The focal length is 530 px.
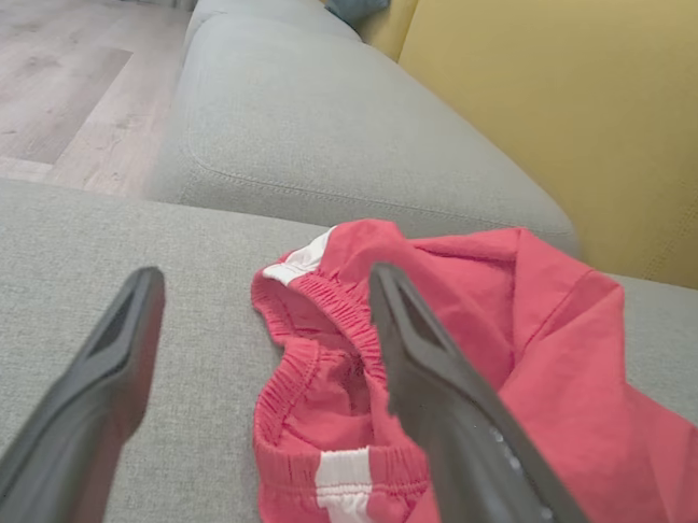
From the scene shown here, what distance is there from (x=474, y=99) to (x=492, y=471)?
115.8cm

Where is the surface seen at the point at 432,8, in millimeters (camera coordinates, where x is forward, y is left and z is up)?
(1435, -224, 685)

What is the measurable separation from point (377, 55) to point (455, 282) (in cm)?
125.3

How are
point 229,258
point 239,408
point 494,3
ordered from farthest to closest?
point 494,3 → point 229,258 → point 239,408

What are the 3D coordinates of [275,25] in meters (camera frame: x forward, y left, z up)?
(1.315, 0.187, 0.609)

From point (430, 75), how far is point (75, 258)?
3.994 ft

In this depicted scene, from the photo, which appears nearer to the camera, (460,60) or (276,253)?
(276,253)

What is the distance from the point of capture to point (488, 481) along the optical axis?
0.221 ft

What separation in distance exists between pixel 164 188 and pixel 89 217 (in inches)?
9.93

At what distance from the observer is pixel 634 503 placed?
0.19m

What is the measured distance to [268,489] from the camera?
0.686 feet

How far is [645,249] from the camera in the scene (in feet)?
2.38

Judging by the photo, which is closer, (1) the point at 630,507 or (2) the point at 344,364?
(1) the point at 630,507

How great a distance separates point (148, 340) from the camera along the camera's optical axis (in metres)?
0.09

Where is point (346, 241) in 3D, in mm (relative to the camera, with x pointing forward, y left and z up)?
(301, 2, 11)

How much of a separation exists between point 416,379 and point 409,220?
22.41 inches

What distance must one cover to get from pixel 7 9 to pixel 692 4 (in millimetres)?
2657

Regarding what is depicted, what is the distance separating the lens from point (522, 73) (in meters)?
1.00

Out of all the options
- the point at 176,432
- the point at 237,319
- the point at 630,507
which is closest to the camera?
the point at 630,507

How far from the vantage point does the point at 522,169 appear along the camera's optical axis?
3.102ft

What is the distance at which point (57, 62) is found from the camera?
173.0 cm

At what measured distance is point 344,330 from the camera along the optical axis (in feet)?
0.88

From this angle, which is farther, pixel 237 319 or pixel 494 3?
pixel 494 3
